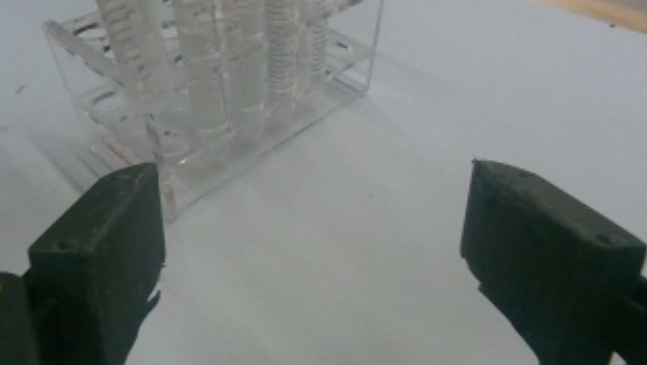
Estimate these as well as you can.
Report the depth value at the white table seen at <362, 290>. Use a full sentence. Looking through the camera, the white table seen at <362, 290> is about 0.195 m away.
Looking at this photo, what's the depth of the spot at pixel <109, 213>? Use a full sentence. The spot at pixel <109, 213> lies at roughly 0.077 m from the camera.
